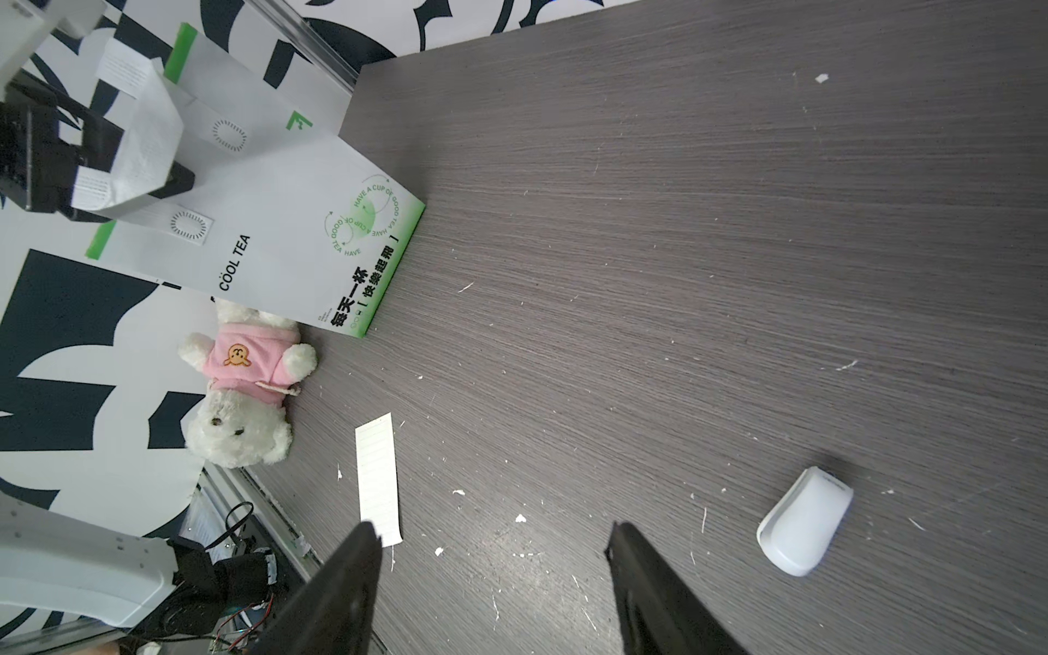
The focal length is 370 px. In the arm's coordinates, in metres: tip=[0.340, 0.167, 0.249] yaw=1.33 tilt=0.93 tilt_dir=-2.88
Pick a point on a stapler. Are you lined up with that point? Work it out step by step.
Stapler: at (805, 522)
Where the gripper would land, going straight down: (673, 488)
Gap right in the image ≈ 0.075 m
Gap up in the image ≈ -0.011 m
Image right, in the arm's axes = (cos(yaw), sin(yaw)) = (cos(1.33), sin(1.33)) = (0.238, 0.971)
Image up, in the arm's axes = (-sin(yaw), cos(yaw)) = (-0.971, 0.238)
Move = gap right × image right + gap up × image up = 0.075 × (0.238, 0.971) + (-0.011) × (-0.971, 0.238) = (0.029, 0.070) m
New position = tip + move = (0.340, 0.167) + (0.029, 0.070) = (0.369, 0.237) m
Distance to move = √(0.029² + 0.070²) = 0.076 m
Lined up (within 0.02 m)? 0.076 ≥ 0.02, so no
